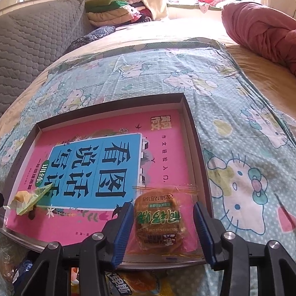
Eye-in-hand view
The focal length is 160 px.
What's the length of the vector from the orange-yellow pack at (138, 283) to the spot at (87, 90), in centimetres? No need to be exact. 40 centimetres.
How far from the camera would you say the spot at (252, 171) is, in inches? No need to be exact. 7 inches.
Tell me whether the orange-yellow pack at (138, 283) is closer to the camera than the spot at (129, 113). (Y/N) Y.
